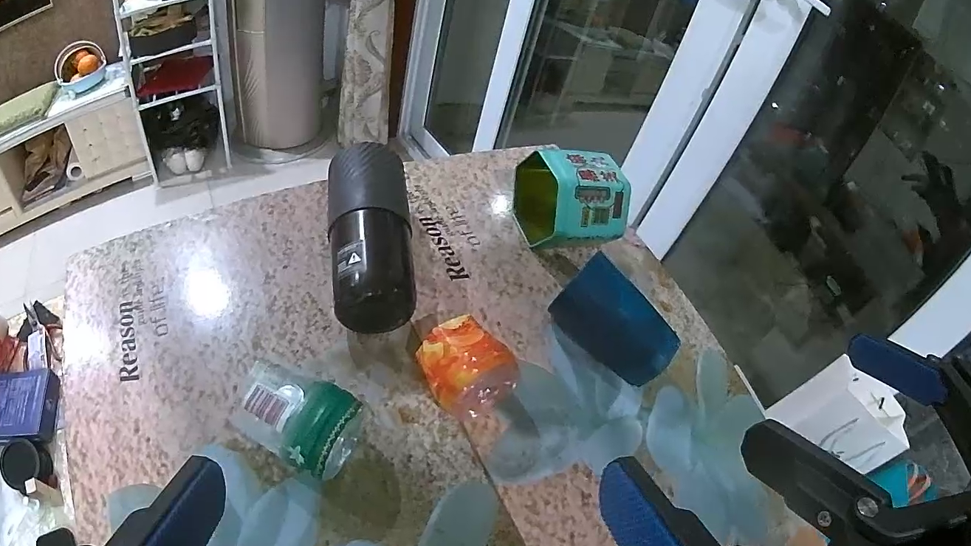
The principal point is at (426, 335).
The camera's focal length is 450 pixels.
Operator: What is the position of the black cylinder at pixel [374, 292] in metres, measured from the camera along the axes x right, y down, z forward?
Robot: (-0.034, -0.029, 0.333)
